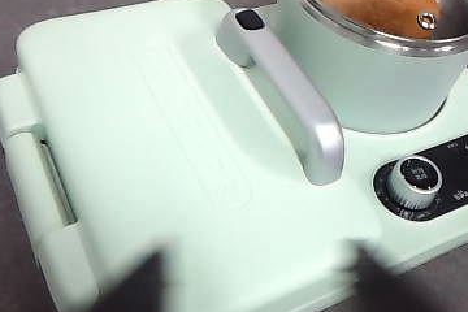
In the real world, how wide is the knob at pixel (x=415, y=181)? Measure in mm. Just the number.

32

